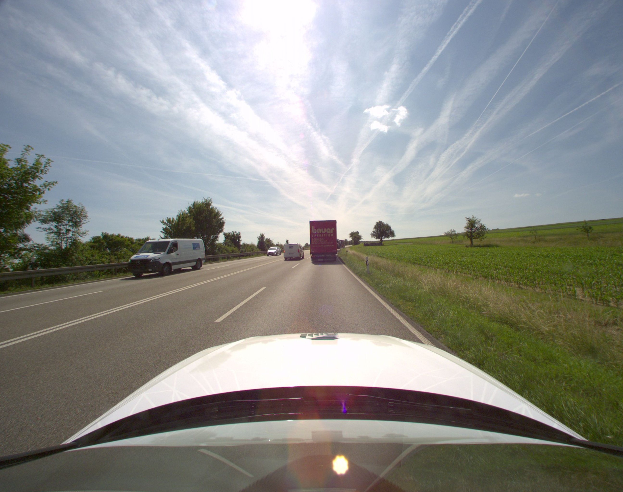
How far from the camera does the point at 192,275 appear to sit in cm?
1387

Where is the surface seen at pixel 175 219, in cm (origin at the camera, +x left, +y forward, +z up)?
(1787, 2976, 322)

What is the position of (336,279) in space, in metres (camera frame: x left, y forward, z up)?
(-0.92, 10.56, -1.56)

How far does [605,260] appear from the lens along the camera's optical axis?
1668 cm

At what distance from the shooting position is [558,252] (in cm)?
2548

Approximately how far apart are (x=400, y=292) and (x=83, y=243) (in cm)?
2029

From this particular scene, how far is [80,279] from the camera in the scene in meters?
14.1

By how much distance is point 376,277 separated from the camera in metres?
10.3

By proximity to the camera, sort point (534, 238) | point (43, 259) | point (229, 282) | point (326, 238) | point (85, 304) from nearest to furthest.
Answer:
point (85, 304)
point (229, 282)
point (43, 259)
point (326, 238)
point (534, 238)

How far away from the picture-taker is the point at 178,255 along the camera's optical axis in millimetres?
15601

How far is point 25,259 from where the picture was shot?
13.4 metres

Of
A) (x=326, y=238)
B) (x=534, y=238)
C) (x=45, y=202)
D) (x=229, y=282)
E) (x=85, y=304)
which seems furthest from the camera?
(x=534, y=238)

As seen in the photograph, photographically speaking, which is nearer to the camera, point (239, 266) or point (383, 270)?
point (383, 270)

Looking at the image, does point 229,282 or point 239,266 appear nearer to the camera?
point 229,282

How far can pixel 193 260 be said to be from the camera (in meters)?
17.2

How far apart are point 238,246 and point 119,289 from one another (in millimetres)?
32391

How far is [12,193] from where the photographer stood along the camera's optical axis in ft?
35.5

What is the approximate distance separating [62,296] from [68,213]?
351 inches

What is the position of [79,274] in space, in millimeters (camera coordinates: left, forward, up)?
(14215, 14041, -1770)

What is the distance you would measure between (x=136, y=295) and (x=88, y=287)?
4.56 meters

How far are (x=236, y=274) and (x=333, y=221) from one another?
11.0m

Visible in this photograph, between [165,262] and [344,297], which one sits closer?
[344,297]

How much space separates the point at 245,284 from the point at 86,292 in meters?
6.05
